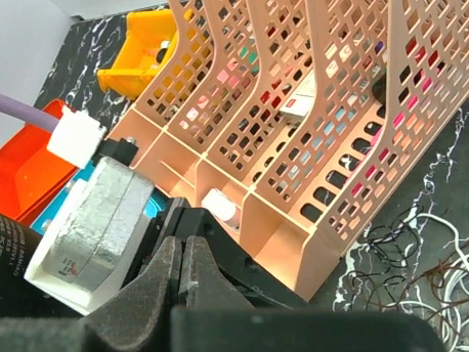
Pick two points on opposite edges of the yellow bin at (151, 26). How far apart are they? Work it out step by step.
True size ≈ 14.2 cm
Edges: (120, 92), (162, 10)
Apparent size = √((162 - 120)² + (92 - 10)²) = 92 px
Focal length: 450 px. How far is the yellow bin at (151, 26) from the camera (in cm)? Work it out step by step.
Distance = focal length · true size / apparent size = 450 · 14.2 / 92 = 69.5 cm
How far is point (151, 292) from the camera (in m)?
0.093
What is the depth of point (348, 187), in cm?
39.7
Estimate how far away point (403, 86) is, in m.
0.371
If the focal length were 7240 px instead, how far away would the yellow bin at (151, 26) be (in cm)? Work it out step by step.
Distance = focal length · true size / apparent size = 7240 · 14.2 / 92 = 1117.5 cm
